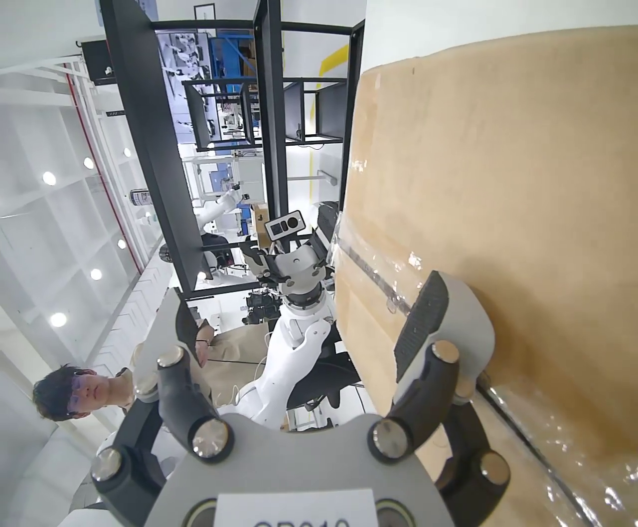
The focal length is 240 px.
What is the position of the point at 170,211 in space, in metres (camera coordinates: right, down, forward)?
(-0.401, -0.106, 0.644)

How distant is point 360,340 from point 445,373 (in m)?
0.17

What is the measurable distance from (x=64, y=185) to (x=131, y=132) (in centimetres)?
476.4

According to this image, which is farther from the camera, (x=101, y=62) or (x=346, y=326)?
(x=101, y=62)

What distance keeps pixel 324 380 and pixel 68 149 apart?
212.98 inches

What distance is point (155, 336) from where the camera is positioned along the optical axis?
0.279 ft

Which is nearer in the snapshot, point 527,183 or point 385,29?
point 527,183

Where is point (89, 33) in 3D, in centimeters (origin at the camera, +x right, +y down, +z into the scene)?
(-228.3, -215.3, 209.9)

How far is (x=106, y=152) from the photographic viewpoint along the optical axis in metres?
4.10

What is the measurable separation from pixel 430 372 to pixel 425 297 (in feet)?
0.10

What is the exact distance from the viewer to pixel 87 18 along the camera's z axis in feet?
6.65

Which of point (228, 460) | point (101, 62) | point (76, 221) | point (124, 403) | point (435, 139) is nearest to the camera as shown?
point (228, 460)

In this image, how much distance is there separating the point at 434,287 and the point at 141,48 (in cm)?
82.9

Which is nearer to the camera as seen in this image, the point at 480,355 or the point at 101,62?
the point at 480,355

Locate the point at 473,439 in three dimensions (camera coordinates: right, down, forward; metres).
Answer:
(0.047, 0.057, 0.069)

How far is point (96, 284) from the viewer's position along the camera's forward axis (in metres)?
4.03

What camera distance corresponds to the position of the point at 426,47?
0.985 feet

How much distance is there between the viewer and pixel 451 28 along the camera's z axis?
0.855 feet

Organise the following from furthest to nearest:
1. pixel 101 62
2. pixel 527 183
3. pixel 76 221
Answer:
pixel 76 221, pixel 101 62, pixel 527 183

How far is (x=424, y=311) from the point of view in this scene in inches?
3.43

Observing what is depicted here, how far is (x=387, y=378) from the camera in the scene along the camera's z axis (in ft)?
0.62

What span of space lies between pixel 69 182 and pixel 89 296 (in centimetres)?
188.9

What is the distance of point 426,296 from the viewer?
91 mm
